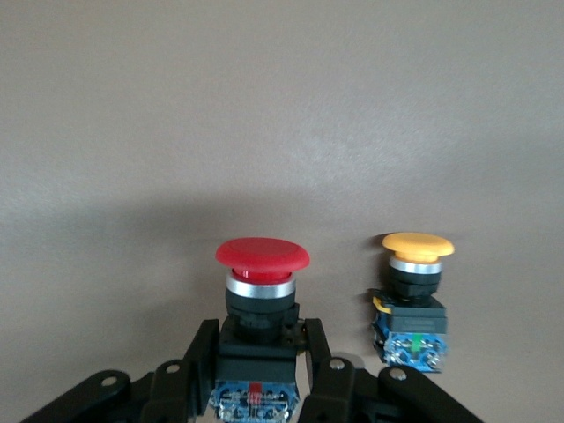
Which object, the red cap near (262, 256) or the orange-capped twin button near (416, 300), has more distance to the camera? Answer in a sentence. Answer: As for the red cap near (262, 256) and the orange-capped twin button near (416, 300), the farther away is the orange-capped twin button.
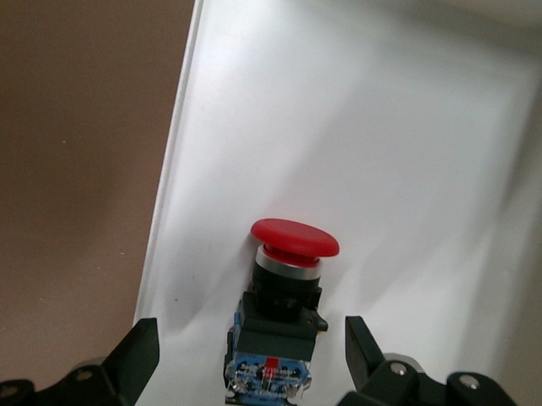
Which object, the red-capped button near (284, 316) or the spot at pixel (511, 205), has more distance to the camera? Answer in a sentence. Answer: As for the red-capped button near (284, 316) and the spot at pixel (511, 205), the farther away is the spot at pixel (511, 205).
